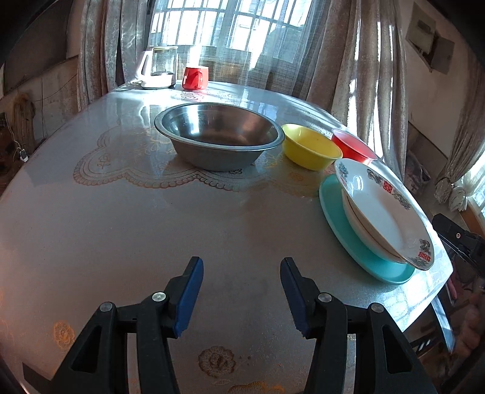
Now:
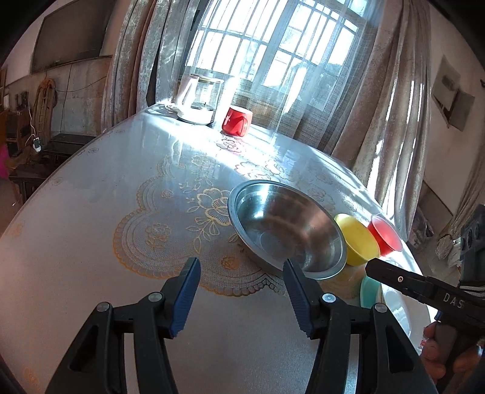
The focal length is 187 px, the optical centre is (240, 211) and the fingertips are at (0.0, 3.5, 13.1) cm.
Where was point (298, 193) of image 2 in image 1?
[226, 106]
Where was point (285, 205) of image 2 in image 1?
[217, 119]
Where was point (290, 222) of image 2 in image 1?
[225, 132]
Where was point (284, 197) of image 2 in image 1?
[214, 113]
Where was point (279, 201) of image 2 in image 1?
[210, 117]
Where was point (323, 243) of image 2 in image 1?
[260, 136]
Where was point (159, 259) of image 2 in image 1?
[105, 172]
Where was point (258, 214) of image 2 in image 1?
[194, 131]
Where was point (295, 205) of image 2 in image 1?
[227, 116]
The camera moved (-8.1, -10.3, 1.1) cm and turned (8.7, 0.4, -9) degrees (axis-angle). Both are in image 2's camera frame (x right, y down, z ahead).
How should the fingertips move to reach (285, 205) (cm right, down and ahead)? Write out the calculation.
Same point in image 1: (217, 119)
Lens distortion: too large to triangulate
Depth ≈ 29.2 cm
Right of the camera = (x - centre x) × depth / focal length = (285 - 240) × 29.2 / 187 = 7.0 cm
Down from the camera = (y - centre y) × depth / focal length = (205 - 211) × 29.2 / 187 = -0.9 cm
From the fingertips = (right, down, depth) - fingertips = (7.0, -0.9, 29.2) - (0.0, 3.5, 13.1) = (7.0, -4.4, 16.1) cm
Between the fingers? no
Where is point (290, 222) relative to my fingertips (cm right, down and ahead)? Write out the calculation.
Same point in image 1: (225, 132)
Lens distortion: too large to triangulate
Depth ≈ 29.8 cm
Right of the camera ≈ 8.2 cm
Down from the camera ≈ 1.8 cm
From the fingertips = (right, down, depth) - fingertips = (8.2, 1.8, 29.8) - (0.0, 3.5, 13.1) = (8.2, -1.7, 16.7) cm
Between the fingers? no
